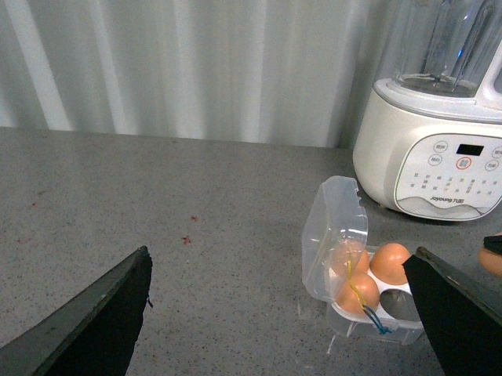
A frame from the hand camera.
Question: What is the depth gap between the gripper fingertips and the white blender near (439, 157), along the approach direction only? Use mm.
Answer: approximately 296 millimeters

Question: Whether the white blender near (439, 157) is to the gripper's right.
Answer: yep

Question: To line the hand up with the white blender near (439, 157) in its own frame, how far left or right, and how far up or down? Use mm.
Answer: right: 238 millimeters, down: 93 millimeters

